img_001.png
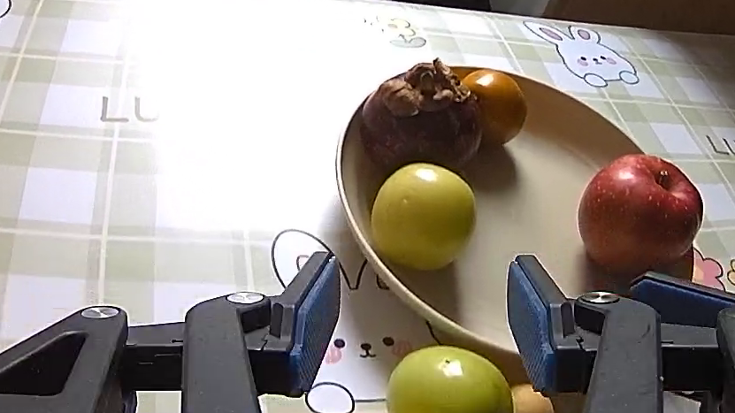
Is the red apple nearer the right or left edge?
right
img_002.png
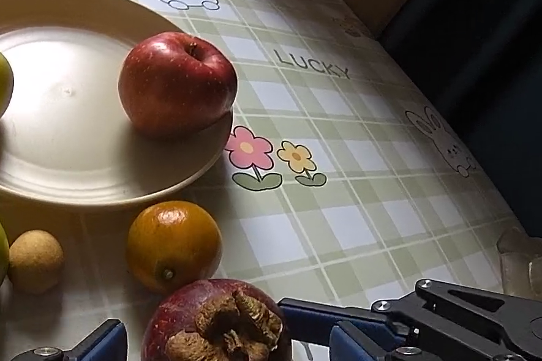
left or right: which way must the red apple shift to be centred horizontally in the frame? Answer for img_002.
right
